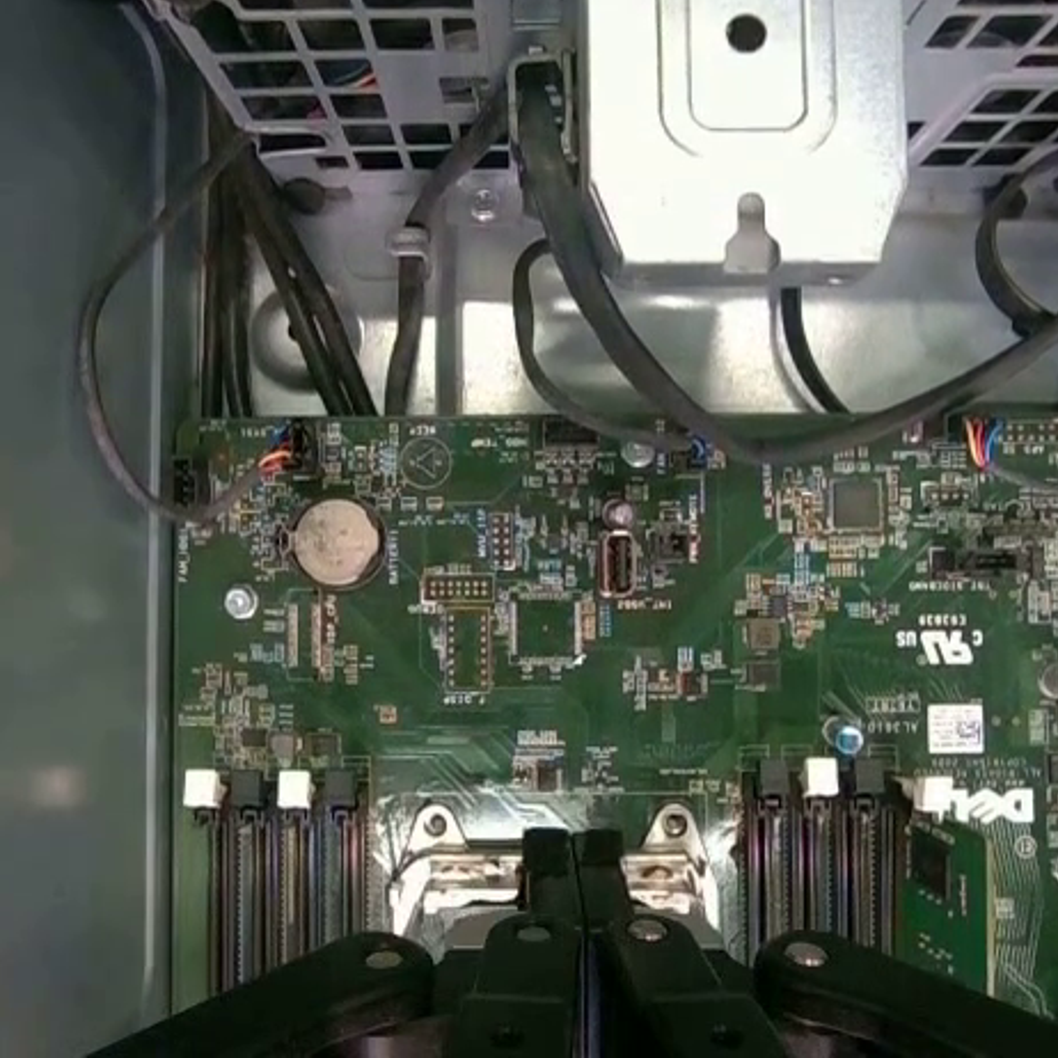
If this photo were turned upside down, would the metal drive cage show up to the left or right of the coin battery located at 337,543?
Left
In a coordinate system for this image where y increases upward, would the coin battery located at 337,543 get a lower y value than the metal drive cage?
Yes
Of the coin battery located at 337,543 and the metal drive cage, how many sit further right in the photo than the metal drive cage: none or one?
None
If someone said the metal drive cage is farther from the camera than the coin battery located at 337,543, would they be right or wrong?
Wrong
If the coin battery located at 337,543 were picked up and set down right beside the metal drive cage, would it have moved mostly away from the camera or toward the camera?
Toward the camera
